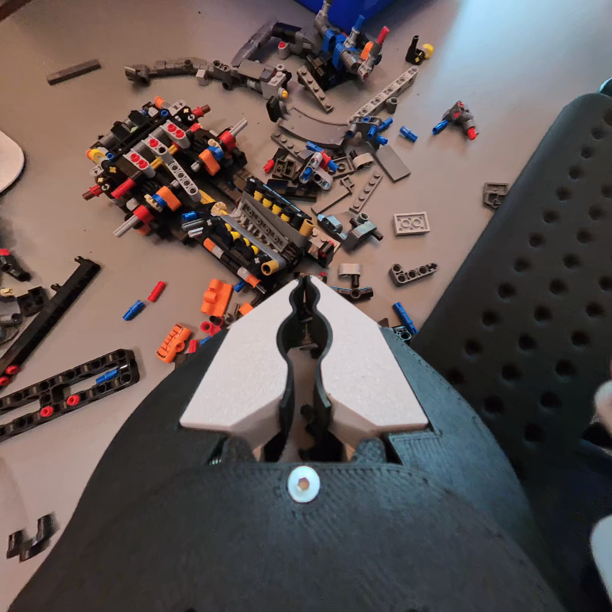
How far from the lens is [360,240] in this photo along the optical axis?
184 millimetres

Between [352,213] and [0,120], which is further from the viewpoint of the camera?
[0,120]

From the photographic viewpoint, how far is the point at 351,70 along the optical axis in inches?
8.17

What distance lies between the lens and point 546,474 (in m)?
0.132

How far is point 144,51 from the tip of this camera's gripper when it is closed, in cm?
29.1

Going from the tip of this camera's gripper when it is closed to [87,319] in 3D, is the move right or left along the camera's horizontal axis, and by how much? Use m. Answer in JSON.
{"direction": "left", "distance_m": 0.152}

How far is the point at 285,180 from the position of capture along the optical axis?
8.04 inches

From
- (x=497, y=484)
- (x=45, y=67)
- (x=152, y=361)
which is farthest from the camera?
(x=45, y=67)

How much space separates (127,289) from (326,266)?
144 mm

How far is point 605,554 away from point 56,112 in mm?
457

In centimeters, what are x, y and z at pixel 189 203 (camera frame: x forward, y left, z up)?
(18.9, 8.6, 7.6)

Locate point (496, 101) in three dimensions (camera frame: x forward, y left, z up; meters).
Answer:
(0.222, -0.164, 0.177)

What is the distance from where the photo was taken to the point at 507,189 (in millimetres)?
195

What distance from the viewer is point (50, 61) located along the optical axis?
244 mm

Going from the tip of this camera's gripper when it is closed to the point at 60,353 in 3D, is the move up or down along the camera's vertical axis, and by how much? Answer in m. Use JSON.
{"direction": "down", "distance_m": 0.047}

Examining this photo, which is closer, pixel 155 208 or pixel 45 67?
pixel 155 208

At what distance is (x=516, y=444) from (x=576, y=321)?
83mm

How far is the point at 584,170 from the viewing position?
178 millimetres

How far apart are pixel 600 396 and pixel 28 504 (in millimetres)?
301

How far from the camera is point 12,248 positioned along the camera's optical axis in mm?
193

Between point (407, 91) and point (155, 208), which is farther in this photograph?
point (407, 91)

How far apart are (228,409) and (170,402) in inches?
0.63

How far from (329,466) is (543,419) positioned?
0.504ft

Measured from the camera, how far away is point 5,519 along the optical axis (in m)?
0.148

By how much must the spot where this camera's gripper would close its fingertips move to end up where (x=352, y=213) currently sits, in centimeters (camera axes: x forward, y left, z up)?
(4.5, -3.6, 5.6)

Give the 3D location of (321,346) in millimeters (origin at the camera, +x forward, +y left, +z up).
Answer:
(108, -7, -17)

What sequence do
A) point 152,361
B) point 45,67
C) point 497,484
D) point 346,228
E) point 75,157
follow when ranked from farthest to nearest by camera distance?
point 45,67, point 75,157, point 346,228, point 152,361, point 497,484
